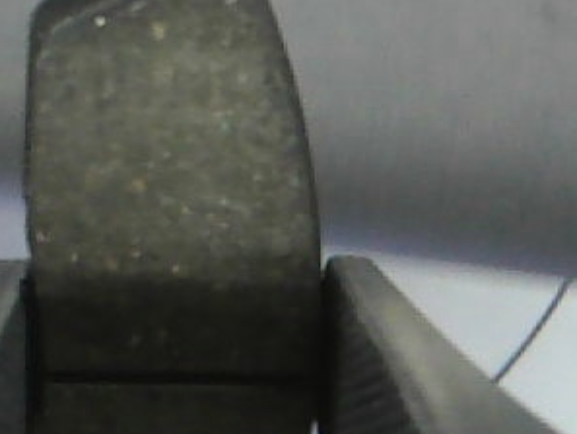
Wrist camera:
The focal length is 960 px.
Q: Relative to the point at 457,396, how far back does the point at 373,273 sit?
A: 2.5 centimetres
Q: For this image, is the point at 24,314 less than 6 centimetres away from the camera?
[a] No
[b] Yes
A: [a]
Q: Estimate, in the real 3D scene, the distance from the point at 352,18 to the point at 527,193.
[a] 11.5 centimetres
[b] 23.0 centimetres
A: [a]
Q: Which one is farther, camera-wise: the point at 96,345 or the point at 430,12?
[a] the point at 96,345
[b] the point at 430,12
A: [b]
Q: Where along the depth axis is the point at 527,193, counting from the camera?
[a] 43.4 centimetres
[b] 20.5 centimetres
A: [a]
